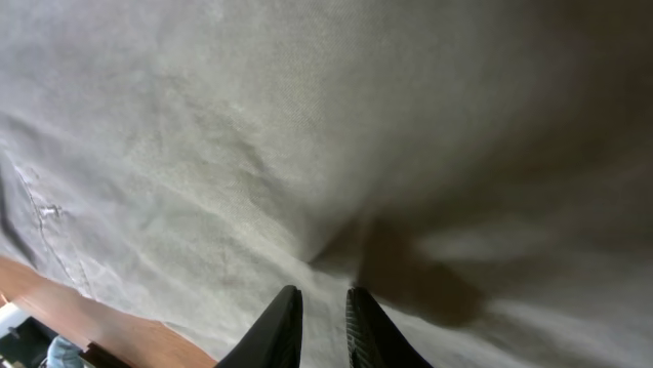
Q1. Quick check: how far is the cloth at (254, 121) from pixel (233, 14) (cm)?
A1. 2.8 cm

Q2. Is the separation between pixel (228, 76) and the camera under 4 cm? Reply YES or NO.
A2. NO

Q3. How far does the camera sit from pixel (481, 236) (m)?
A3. 0.085 m

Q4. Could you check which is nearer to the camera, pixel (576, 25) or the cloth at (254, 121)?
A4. Pixel (576, 25)

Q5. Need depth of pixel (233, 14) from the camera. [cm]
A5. 8.5 cm

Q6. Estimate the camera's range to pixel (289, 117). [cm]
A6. 9.1 cm

